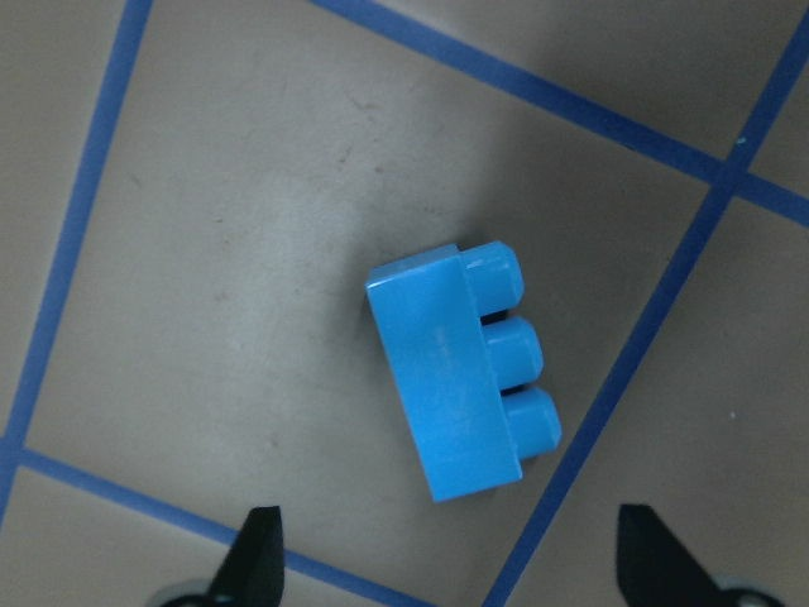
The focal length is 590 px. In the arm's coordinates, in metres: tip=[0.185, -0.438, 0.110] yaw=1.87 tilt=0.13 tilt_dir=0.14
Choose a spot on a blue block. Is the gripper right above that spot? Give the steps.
Blue block: pixel (453, 363)
Spot straight below the gripper: (444, 409)
Gap right in the image ≈ 0.004 m
Gap up in the image ≈ 0.019 m
Image right, in the arm's axes = (cos(yaw), sin(yaw)) = (cos(1.87), sin(1.87)) = (-0.295, 0.956)
Image up, in the arm's axes = (-sin(yaw), cos(yaw)) = (-0.956, -0.295)
Move = gap right * image right + gap up * image up = 0.004 * (-0.295, 0.956) + 0.019 * (-0.956, -0.295) = (-0.019, -0.002) m
New position = tip + move = (0.185, -0.438) + (-0.019, -0.002) = (0.166, -0.440) m
Length of the move = sqrt((-0.019)^2 + (-0.002)^2) = 0.019 m
Lined up (within 0.02 m)? 0.019 < 0.02, so yes
